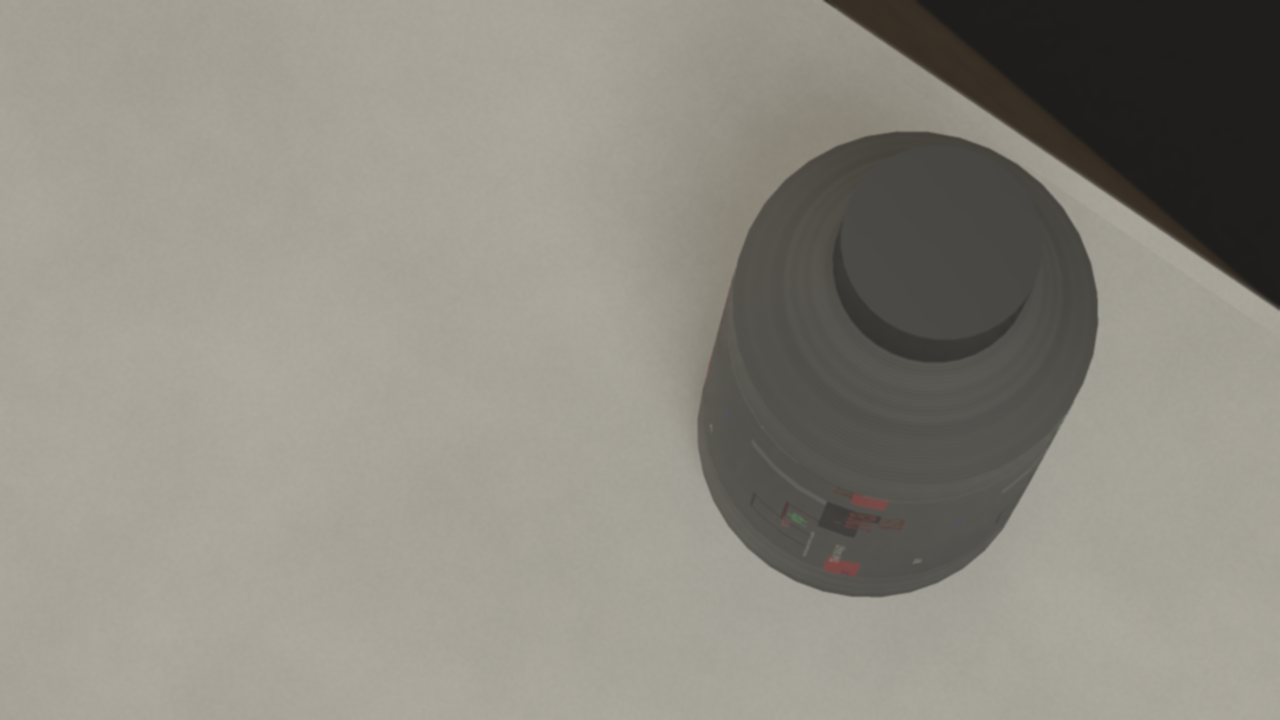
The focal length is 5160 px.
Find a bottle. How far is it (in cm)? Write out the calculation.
Location: (893, 361)
Endpoints: (725, 304), (1060, 426)
Span in pixels = √((1060 - 725)² + (426 - 304)²) = 357 px
True span ≈ 5.5 cm
Depth = focal length · true span / span in pixels = 5160 · 5.5 / 357 = 79.5 cm
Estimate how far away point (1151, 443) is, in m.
0.875
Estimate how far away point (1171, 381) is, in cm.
87.8
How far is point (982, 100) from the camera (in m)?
2.219
